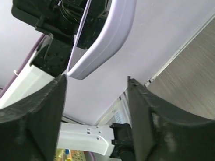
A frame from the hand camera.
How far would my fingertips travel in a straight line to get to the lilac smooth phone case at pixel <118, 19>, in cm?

Around 7.0 centimetres, I'd say.

